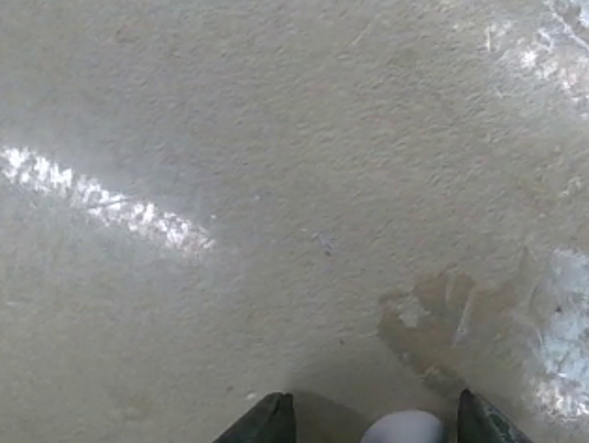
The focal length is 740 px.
The distance separating the spot at [561, 40] and the table at [143, 141] is roughly 7.9 centimetres.
From the lens, the table at [143, 141] is about 14.6 centimetres away.
The straight-line distance between the spot at [74, 196] and the spot at [36, 151] is 1.1 centimetres.
The picture puts the spot at [167, 179] at a depth of 14.7 centimetres.
